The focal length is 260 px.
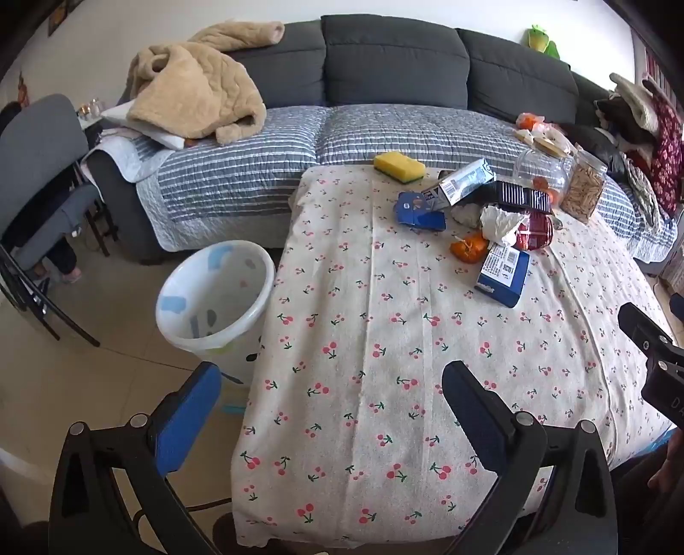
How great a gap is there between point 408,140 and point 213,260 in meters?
0.469

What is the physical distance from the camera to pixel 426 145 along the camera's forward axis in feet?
1.606

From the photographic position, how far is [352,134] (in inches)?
20.74

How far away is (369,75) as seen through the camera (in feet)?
2.341

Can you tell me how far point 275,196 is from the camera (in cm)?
57.0

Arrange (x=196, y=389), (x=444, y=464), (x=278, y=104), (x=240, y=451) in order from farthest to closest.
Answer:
(x=278, y=104) → (x=240, y=451) → (x=444, y=464) → (x=196, y=389)

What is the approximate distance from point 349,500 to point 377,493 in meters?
0.021

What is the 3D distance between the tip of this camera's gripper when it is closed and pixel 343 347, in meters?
0.111

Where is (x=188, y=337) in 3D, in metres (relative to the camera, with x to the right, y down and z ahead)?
(-0.229, 0.077, 0.362)

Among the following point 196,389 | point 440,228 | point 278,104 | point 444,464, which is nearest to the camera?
point 196,389

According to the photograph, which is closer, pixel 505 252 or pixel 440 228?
pixel 505 252

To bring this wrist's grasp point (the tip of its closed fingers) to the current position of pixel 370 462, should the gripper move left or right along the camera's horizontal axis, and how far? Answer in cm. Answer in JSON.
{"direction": "right", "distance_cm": 2.7}

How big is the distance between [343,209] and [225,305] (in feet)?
0.885

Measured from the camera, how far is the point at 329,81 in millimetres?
762

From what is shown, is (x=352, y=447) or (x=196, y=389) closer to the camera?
(x=196, y=389)

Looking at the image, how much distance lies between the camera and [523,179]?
0.397 meters

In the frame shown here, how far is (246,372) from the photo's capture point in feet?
1.147

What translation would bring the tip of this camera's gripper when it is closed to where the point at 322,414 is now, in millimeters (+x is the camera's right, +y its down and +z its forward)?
(-10, 68, 66)

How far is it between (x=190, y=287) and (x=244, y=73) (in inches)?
29.63

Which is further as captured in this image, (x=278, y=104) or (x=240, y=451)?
(x=278, y=104)

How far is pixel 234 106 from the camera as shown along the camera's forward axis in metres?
0.605

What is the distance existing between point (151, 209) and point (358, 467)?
794 millimetres

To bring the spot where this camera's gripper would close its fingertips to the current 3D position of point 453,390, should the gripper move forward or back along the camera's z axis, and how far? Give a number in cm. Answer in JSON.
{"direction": "back", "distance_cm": 3.7}

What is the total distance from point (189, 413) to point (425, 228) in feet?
1.150

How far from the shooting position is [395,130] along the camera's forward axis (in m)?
0.521

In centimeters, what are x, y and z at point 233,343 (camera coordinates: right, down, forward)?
(-11.6, 6.3, 28.1)

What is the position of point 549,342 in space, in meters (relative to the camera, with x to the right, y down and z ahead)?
(0.239, 0.060, 0.215)
